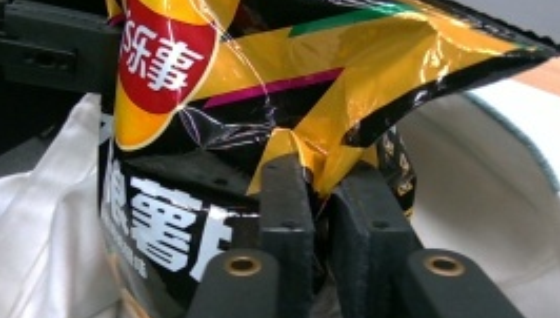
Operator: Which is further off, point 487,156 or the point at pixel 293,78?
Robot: Point 487,156
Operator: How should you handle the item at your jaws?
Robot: Grip it lightly so the contents don't get crushed.
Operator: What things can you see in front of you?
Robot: I can see a black and yellow chip bag, my dark gripper jaws, white material on the left, a white curved surface on the right and a black object at the upper left.
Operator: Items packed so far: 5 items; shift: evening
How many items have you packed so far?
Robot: 5 items
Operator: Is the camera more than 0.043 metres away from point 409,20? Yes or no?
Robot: Yes
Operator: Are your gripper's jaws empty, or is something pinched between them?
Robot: Something shiny and yellow is pinched between them.
